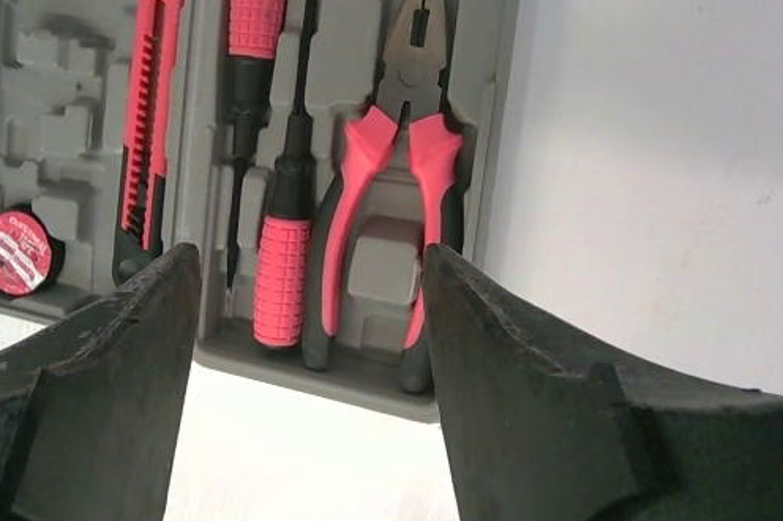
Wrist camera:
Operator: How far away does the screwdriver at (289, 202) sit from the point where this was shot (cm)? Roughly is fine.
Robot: 25 cm
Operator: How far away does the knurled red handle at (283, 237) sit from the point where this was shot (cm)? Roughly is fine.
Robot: 25 cm
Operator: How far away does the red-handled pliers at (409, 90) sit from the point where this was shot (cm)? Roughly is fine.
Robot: 23 cm
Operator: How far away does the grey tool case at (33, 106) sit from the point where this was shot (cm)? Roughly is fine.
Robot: 30 cm
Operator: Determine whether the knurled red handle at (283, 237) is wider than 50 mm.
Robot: No
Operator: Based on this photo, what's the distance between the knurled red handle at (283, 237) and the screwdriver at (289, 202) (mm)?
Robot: 14 mm
